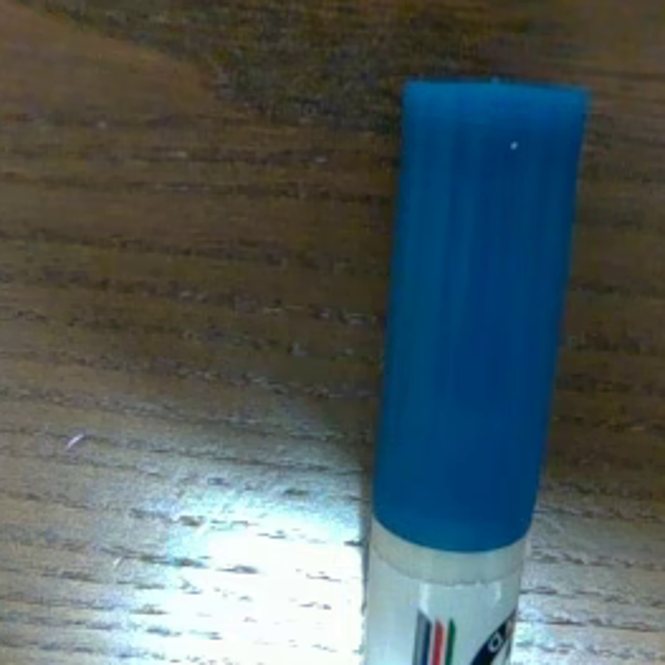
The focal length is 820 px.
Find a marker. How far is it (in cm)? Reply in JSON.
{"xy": [489, 130], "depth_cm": 6.1}
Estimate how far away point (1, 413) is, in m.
0.084
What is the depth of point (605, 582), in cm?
9.1
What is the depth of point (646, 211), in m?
0.075
